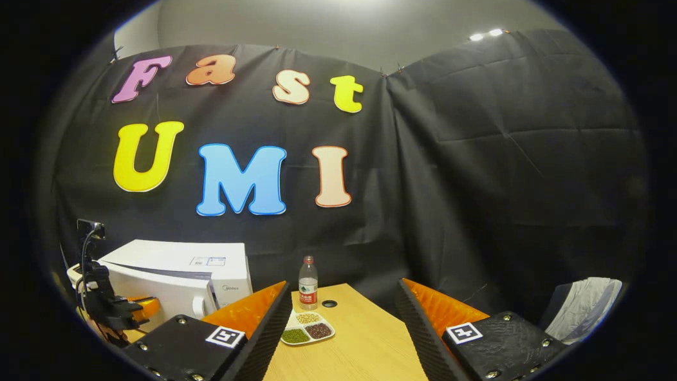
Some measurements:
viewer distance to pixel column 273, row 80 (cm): 80
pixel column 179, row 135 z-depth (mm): 595
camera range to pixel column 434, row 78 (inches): 33
